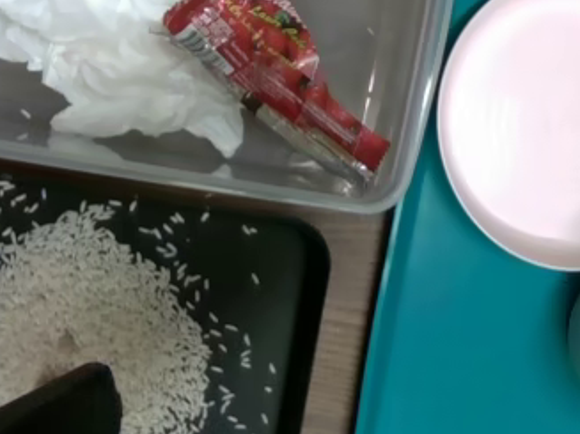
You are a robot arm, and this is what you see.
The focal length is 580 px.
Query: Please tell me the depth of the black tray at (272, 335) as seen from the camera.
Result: about 35.5 cm
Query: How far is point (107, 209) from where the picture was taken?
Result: about 34.4 cm
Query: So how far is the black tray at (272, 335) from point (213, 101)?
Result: about 14.1 cm
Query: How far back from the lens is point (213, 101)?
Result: about 32.2 cm
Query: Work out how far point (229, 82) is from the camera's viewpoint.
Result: about 29.6 cm
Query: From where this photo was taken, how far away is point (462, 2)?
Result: about 33.9 cm
